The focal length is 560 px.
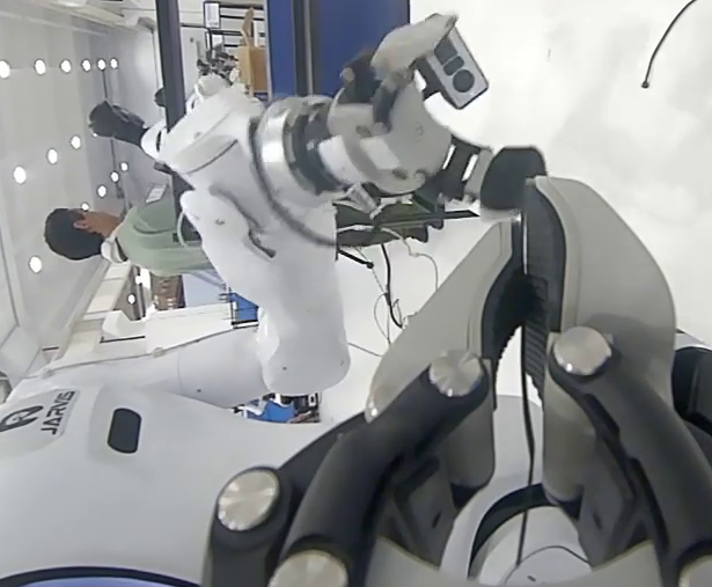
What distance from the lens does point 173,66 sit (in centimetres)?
157.8

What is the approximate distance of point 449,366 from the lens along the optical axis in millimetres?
88

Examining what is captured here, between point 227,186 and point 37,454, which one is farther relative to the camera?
point 37,454

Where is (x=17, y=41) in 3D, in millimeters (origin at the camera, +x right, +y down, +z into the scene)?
(-3281, -2472, 5956)

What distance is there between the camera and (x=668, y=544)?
0.201 feet

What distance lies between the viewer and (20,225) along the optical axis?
6351mm

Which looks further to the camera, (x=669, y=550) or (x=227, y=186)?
(x=227, y=186)

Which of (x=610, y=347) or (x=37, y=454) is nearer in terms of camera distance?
(x=610, y=347)

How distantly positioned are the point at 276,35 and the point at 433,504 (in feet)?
6.511

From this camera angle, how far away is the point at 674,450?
0.068 m

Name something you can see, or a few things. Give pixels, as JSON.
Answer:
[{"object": "zip tie", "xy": [670, 27]}]

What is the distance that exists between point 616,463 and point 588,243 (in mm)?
40

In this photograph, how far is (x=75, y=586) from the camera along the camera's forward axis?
44.9 centimetres

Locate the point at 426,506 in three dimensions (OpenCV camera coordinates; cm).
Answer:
(1.1, 3.1, 8.5)

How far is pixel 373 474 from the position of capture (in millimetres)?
79

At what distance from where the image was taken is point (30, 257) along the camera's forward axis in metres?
6.468

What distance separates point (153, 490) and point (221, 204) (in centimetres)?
24.5

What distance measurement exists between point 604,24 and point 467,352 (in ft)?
1.448
